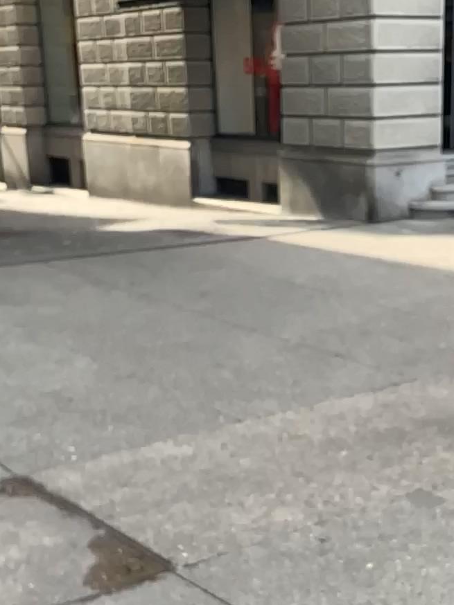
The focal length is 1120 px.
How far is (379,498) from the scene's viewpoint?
4073mm

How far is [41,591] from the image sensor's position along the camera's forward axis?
11.3 ft

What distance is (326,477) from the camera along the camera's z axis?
4306mm

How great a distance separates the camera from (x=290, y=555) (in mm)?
3623
